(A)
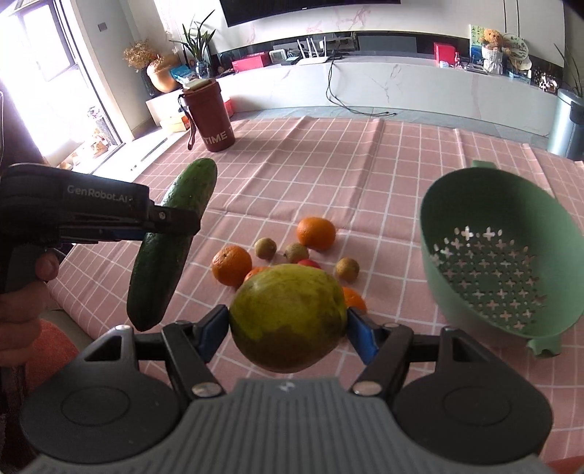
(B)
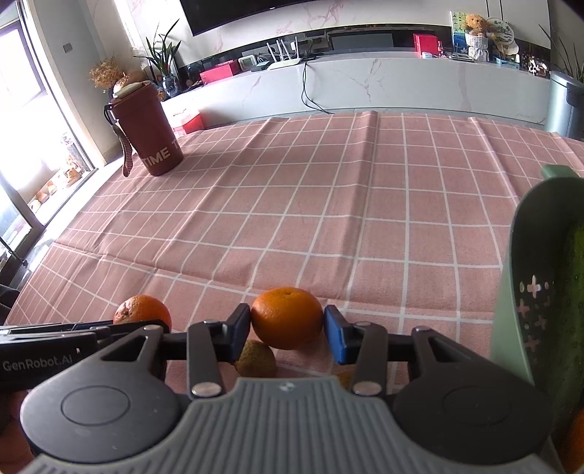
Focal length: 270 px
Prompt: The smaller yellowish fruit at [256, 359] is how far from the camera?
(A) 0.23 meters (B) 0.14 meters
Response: B

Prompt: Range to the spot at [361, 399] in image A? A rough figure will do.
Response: 0.05 meters

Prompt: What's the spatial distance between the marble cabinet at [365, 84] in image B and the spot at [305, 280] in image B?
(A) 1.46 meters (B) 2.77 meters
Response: A

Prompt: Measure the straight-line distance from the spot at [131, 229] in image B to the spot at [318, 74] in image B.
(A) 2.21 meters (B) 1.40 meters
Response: B

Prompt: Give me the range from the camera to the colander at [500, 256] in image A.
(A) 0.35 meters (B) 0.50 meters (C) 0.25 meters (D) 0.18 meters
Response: C

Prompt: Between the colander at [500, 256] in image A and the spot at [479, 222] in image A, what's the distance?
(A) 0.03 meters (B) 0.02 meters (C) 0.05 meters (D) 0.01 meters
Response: C

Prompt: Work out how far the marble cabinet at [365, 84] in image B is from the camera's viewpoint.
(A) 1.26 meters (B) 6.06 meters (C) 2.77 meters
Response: A

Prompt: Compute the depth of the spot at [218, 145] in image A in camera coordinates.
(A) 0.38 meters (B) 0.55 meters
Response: B

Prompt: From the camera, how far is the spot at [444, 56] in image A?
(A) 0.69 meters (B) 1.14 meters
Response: B

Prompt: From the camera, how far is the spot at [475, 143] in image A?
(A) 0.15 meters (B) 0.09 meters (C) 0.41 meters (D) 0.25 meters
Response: C

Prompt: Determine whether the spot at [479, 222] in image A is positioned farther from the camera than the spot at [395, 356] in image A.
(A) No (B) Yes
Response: B

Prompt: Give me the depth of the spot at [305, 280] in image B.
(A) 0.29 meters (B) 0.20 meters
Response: B

